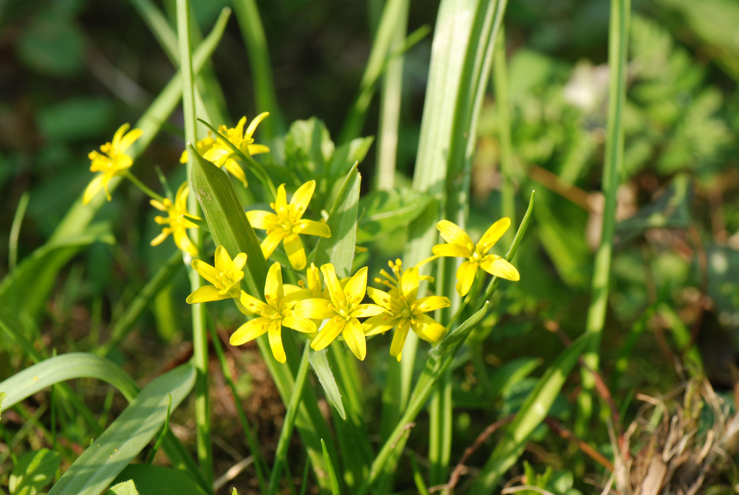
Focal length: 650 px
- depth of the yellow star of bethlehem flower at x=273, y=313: 18.4 cm
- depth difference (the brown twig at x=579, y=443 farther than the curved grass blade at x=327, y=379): 5.3 cm
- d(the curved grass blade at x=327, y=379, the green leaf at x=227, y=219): 5.3 cm
